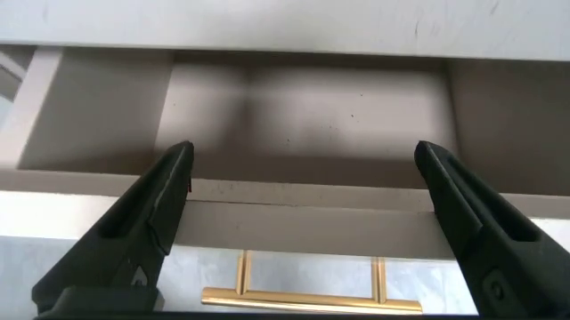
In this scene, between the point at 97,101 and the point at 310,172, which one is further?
the point at 310,172

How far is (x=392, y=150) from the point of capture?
0.320 meters

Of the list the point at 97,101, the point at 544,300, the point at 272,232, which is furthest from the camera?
the point at 97,101

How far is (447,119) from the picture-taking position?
0.335 meters

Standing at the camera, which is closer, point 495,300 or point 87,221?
point 495,300

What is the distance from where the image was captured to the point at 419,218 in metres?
0.118

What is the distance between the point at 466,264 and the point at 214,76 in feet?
1.042

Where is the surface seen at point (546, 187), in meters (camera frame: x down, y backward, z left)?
(0.020, -0.202, -0.183)

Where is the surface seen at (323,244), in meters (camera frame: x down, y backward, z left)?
(0.034, -0.115, -0.016)

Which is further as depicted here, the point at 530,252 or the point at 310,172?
the point at 310,172

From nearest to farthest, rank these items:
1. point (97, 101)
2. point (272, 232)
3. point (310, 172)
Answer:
1. point (272, 232)
2. point (97, 101)
3. point (310, 172)

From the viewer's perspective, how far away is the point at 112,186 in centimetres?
13.1

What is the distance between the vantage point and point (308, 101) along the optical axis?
0.341 meters

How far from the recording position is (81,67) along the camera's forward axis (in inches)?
7.53

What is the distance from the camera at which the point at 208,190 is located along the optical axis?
0.431 ft

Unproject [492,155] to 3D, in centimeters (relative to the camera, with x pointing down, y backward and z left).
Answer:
(-0.3, -26.2, -18.8)

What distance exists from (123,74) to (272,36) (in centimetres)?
15.9

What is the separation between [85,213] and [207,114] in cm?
21.9

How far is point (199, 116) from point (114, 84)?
106 mm

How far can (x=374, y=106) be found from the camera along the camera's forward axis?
0.340 metres

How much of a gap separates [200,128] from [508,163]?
0.954 feet

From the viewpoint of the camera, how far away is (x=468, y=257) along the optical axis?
3.53 inches

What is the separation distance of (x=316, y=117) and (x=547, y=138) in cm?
20.0
